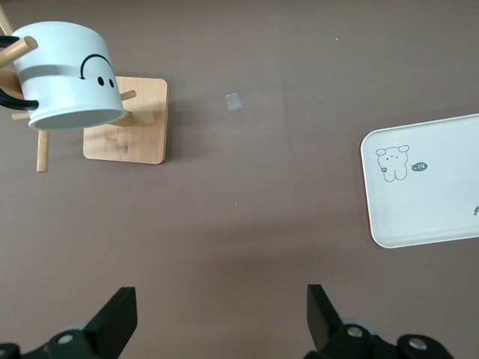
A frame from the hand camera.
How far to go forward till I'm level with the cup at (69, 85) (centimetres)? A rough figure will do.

12

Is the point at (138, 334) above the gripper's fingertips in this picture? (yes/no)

No.

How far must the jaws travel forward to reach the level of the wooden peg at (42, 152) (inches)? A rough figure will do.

7

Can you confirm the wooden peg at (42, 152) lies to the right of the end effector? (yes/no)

No.

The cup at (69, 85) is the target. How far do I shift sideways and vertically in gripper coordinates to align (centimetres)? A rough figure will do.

left: 15, up: 14

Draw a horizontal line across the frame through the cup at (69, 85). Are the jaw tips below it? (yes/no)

Yes.

